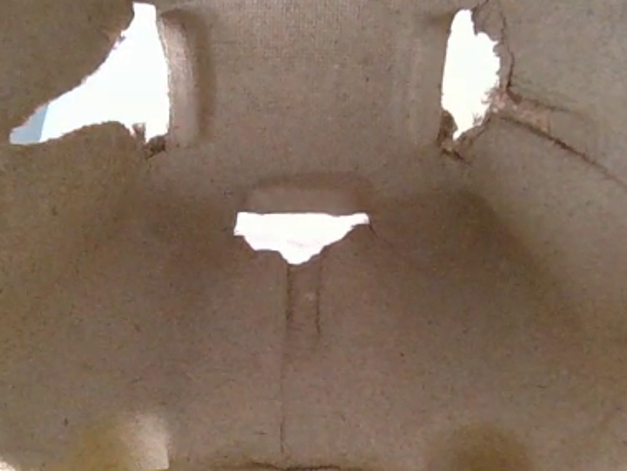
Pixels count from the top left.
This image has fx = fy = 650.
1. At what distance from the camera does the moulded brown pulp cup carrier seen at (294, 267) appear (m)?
approximately 0.103 meters
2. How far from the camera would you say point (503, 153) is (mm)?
approximately 92 millimeters
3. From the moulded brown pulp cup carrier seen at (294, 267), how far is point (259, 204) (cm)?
approximately 1.2 centimeters
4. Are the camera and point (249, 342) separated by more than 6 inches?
no
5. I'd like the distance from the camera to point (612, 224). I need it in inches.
approximately 3.3 inches
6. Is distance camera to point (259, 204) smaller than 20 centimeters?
yes
